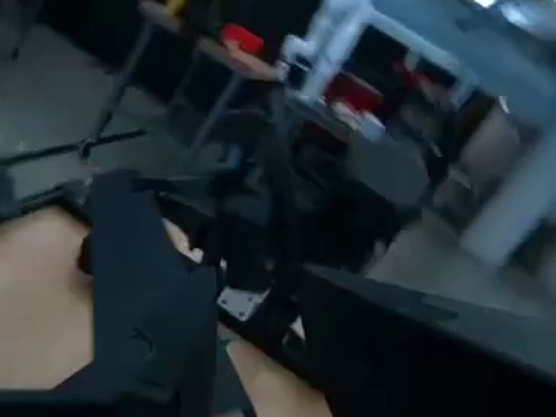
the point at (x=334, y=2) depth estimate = 94.0 in
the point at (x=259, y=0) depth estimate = 164.8 in
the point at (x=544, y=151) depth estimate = 175.2 in
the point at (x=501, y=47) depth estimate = 170.9 in
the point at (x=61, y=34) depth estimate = 170.8 in
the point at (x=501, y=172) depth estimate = 179.0 in
